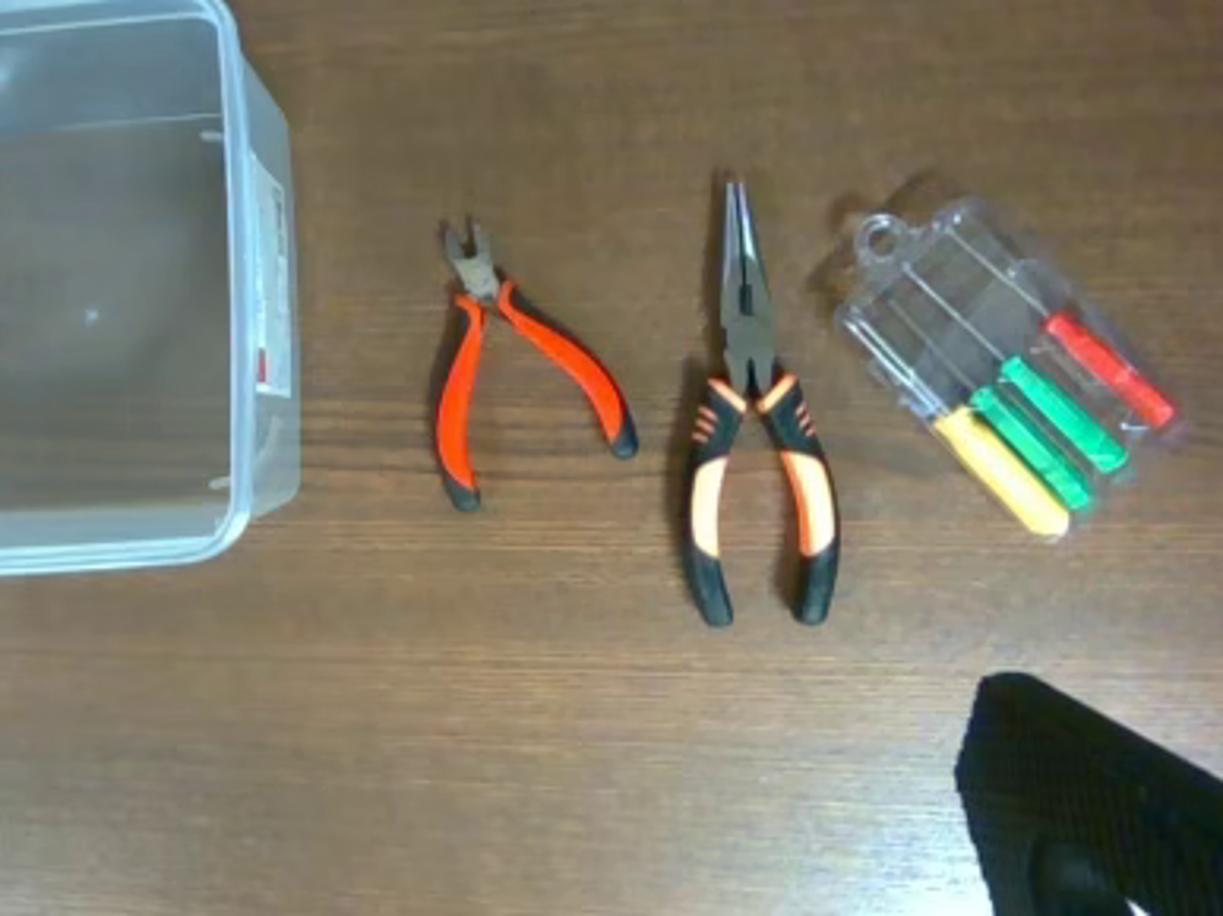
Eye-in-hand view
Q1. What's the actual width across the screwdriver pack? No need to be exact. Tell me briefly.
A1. The real-world width of the screwdriver pack is close to 8 cm.

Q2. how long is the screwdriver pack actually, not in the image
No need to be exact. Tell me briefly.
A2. The estimated length of the screwdriver pack is 14 cm.

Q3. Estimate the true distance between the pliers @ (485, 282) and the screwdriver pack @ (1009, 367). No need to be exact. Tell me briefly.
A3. The distance separating the pliers @ (485, 282) and the screwdriver pack @ (1009, 367) is roughly 20 cm.

